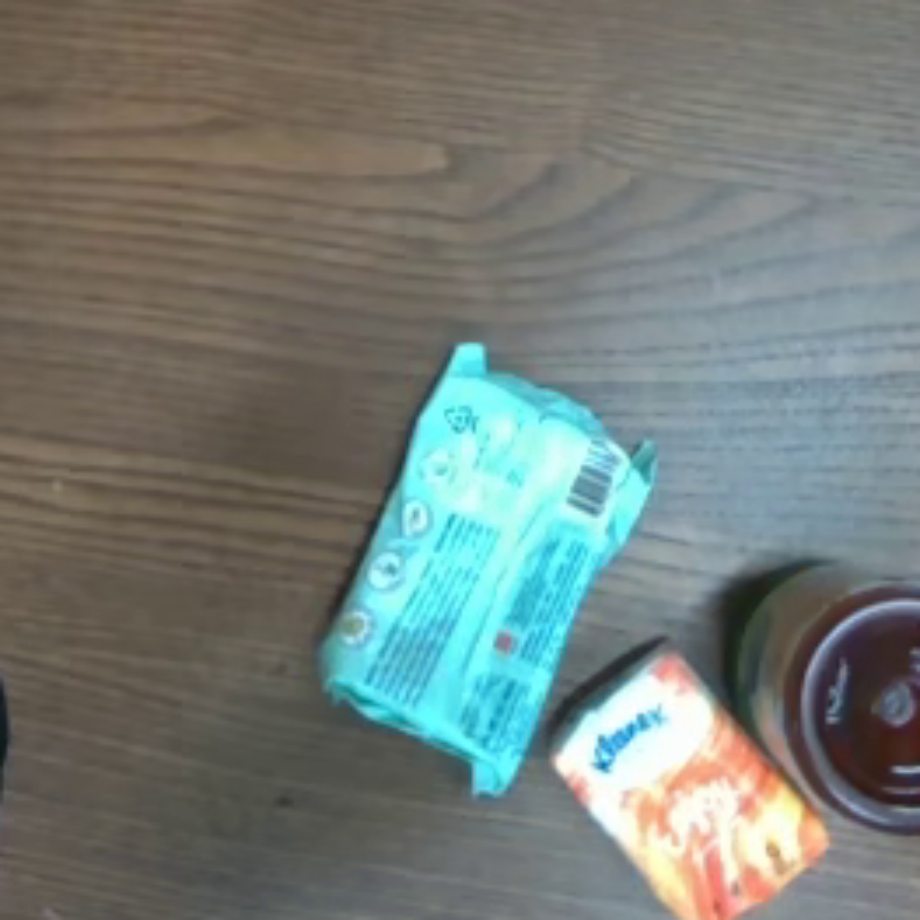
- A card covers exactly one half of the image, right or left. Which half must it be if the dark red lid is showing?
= left
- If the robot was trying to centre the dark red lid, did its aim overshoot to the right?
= no
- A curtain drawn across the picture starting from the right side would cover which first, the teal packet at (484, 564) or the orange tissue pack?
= the orange tissue pack
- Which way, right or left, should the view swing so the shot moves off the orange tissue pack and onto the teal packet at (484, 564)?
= left
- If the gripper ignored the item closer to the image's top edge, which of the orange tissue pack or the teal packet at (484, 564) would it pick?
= the orange tissue pack
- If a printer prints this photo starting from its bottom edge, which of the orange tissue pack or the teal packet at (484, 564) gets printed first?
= the orange tissue pack
